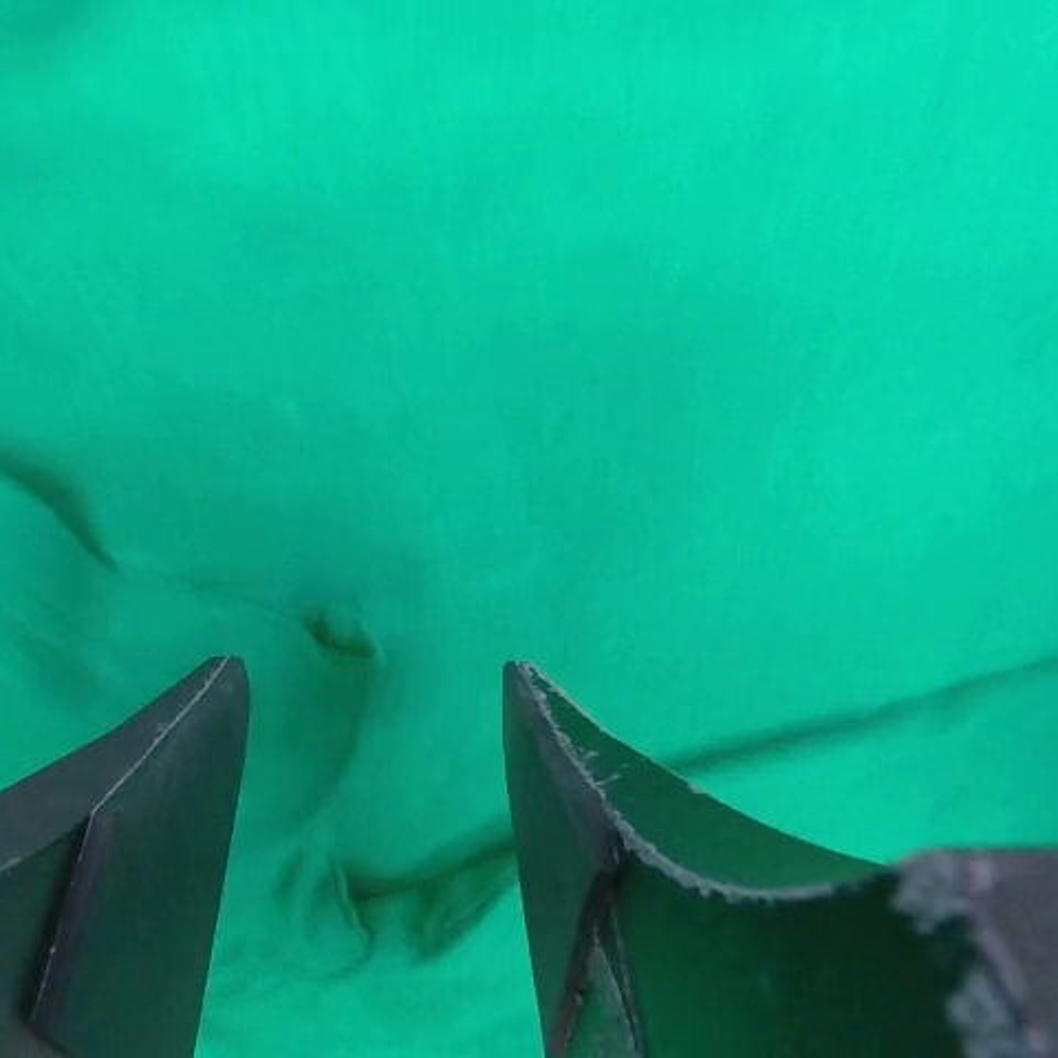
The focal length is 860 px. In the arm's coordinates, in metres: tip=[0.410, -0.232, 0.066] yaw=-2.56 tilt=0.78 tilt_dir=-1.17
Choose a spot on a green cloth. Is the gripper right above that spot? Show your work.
Green cloth: pixel (384, 351)
Going straight down, the gripper lands at: (343, 629)
Offset right in the image ≈ 0.009 m
Offset up in the image ≈ 0.061 m
Image right, in the arm's axes = (cos(yaw), sin(yaw)) = (cos(-2.56), sin(-2.56)) = (-0.836, -0.549)
Image up, in the arm's axes = (-sin(yaw), cos(yaw)) = (0.549, -0.836)
Move = offset right · image right + offset up · image up = 0.009 · (-0.836, -0.549) + 0.061 · (0.549, -0.836) = (0.026, -0.056) m
Target = tip + move = (0.410, -0.232) + (0.026, -0.056) = (0.436, -0.288) m
Distance to move = √(0.026² + (-0.056)²) = 0.062 m
Lined up (within 0.02 m)? 0.062 ≥ 0.02, so no
